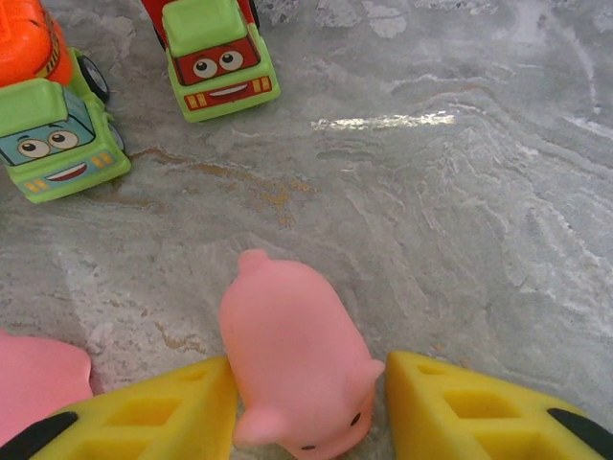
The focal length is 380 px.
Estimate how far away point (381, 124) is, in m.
0.12
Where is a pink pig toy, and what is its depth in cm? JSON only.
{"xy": [305, 369], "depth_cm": 7.6}
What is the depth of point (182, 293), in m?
0.11
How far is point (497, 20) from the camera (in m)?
0.12
